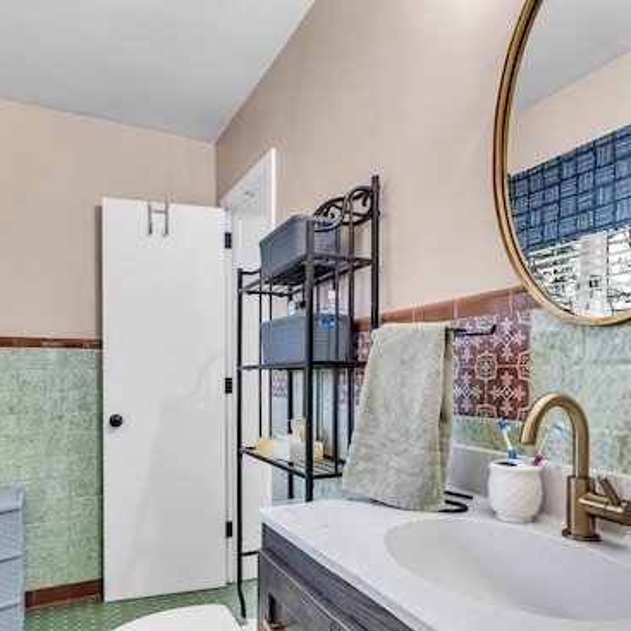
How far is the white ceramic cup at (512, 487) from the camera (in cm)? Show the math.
Opposite edges: (518, 459), (517, 523)
Real size ≈ 11.8 cm
Size in the image = √((518 - 517)² + (523 - 459)²) = 64 px
Focal length ≈ 550 px
Depth = focal length · real size / size in the image = 550 · 11.8 / 64 = 101.4 cm
